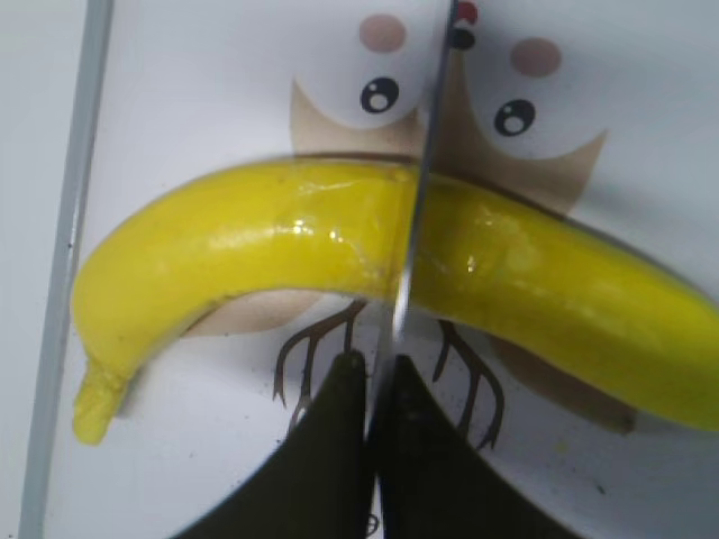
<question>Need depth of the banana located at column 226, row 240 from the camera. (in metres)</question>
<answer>0.125 metres</answer>
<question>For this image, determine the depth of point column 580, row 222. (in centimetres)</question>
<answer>14.8 centimetres</answer>
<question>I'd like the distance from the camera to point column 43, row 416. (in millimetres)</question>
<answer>167 millimetres</answer>
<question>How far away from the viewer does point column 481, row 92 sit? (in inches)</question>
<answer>5.8 inches</answer>
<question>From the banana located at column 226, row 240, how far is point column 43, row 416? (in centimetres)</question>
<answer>9.2 centimetres</answer>
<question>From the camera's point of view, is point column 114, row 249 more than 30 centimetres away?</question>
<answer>no</answer>
